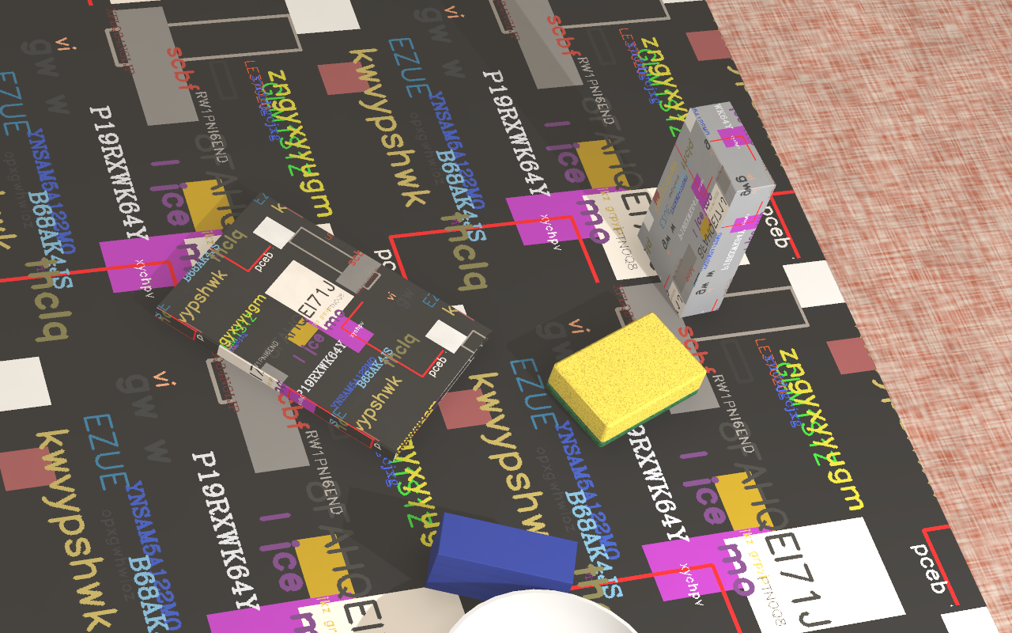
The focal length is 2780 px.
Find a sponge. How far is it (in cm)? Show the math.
Position in the image: (625, 379)
Edges: (567, 411), (683, 346)
Span in pixels = √((683 - 567)² + (411 - 346)²) = 133 px
Real span ≈ 11.4 cm
Distance = focal length · real span / span in pixels = 2780 · 11.4 / 133 = 238.3 cm
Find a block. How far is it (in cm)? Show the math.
Position in the image: (496, 559)
Edges: (431, 549), (572, 580)
Span in pixels = √((572 - 431)² + (580 - 549)²) = 144 px
Real span ≈ 10.9 cm
Distance = focal length · real span / span in pixels = 2780 · 10.9 / 144 = 210.4 cm
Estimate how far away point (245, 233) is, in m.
2.261
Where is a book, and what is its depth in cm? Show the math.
Position in the image: (324, 325)
Edges: (206, 251), (443, 396)
Span in pixels = √((443 - 206)² + (396 - 251)²) = 278 px
Real span ≈ 22.6 cm
Distance = focal length · real span / span in pixels = 2780 · 22.6 / 278 = 226.0 cm
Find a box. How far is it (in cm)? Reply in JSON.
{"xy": [705, 209], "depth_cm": 224.9}
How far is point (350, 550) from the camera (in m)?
2.113
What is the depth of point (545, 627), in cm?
208.7
